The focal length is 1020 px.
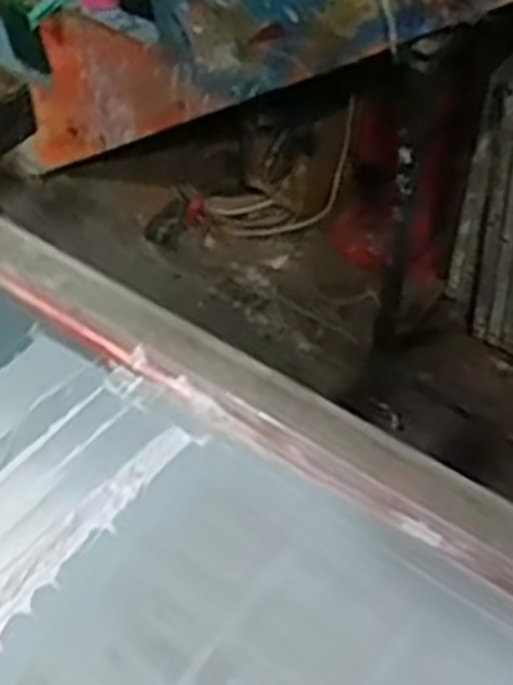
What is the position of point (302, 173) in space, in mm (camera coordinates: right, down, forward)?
(83, -311, 1878)

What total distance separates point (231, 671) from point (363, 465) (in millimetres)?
148

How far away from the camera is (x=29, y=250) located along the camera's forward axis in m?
0.765

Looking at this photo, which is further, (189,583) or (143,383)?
(143,383)

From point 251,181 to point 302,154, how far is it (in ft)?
0.480

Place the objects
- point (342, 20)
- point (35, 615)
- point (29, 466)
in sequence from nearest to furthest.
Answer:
point (35, 615), point (29, 466), point (342, 20)

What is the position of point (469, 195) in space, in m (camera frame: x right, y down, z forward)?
(0.338, -0.237, 1.656)

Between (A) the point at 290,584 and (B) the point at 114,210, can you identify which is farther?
(B) the point at 114,210

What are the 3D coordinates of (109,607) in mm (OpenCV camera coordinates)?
(-87, 155, 606)

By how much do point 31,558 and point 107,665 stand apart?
0.279ft

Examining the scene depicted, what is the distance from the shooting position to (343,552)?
0.624 metres

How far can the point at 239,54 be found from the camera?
1.512 metres

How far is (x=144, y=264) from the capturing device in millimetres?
2103

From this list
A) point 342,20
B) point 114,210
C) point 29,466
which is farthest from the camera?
point 114,210

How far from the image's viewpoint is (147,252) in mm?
2086

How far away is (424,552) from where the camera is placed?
0.628m

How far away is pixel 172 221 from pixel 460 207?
599 mm

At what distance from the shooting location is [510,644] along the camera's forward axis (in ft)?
1.932

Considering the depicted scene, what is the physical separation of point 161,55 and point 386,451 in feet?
3.828

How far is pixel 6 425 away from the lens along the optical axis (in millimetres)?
694

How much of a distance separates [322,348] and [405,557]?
131.4 cm

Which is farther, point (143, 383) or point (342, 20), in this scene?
point (342, 20)

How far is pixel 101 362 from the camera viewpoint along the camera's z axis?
737 mm
